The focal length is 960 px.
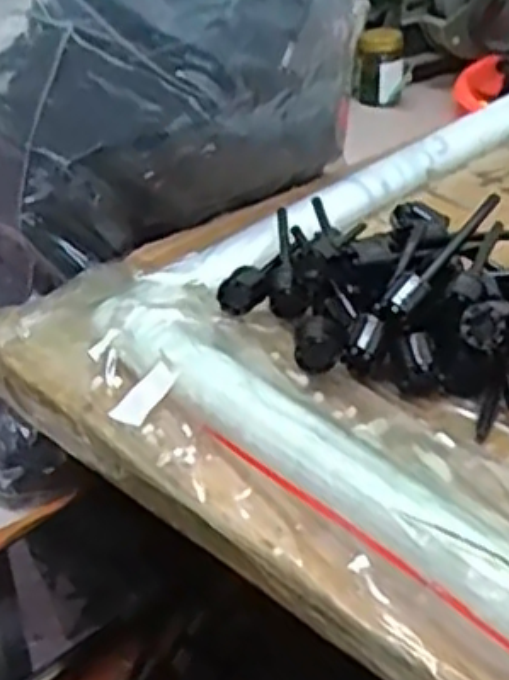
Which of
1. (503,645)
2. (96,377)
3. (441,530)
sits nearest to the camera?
(503,645)

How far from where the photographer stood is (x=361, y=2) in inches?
38.88

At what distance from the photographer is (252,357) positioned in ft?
1.079

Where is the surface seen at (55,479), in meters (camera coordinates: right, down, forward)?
(-0.102, 0.072, 0.488)

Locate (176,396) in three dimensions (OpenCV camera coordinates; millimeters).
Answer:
(-26, 18, 313)

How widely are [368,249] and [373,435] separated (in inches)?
2.94

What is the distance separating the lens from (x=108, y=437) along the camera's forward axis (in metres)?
0.315

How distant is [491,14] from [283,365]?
2.279 ft

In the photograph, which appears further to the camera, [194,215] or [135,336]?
[194,215]

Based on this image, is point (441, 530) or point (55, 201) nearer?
point (441, 530)

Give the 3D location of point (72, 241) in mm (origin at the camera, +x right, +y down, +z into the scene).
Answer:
(-85, -46, 446)

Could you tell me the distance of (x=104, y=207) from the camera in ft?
1.442

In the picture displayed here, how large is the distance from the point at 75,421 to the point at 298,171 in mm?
201

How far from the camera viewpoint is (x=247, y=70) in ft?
1.372

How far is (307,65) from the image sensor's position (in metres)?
0.443

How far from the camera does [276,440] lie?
28.6 centimetres

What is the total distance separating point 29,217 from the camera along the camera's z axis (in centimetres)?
43.1

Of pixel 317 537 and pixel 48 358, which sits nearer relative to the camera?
pixel 317 537

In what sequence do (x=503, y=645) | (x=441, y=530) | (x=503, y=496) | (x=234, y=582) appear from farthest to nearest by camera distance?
(x=234, y=582) > (x=503, y=496) > (x=441, y=530) > (x=503, y=645)

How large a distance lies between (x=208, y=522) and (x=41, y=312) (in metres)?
0.133

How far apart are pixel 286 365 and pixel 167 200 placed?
0.137 m

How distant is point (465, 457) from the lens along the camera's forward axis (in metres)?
0.292

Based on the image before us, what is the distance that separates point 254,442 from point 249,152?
18.5cm
